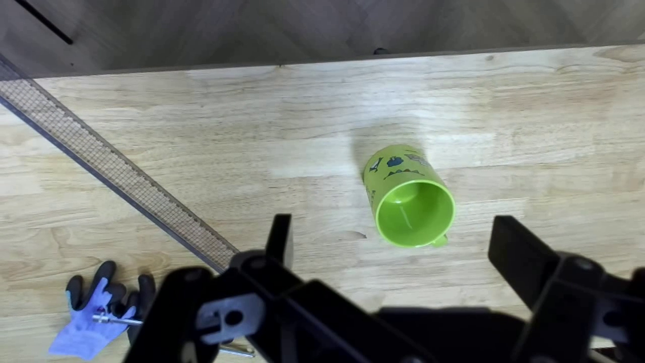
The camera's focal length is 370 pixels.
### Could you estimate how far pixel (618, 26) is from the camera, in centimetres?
105.9

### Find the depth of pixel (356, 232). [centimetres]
51.1

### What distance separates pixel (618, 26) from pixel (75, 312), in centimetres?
145.5

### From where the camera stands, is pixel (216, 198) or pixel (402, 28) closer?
pixel (216, 198)

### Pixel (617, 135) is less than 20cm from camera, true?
No.

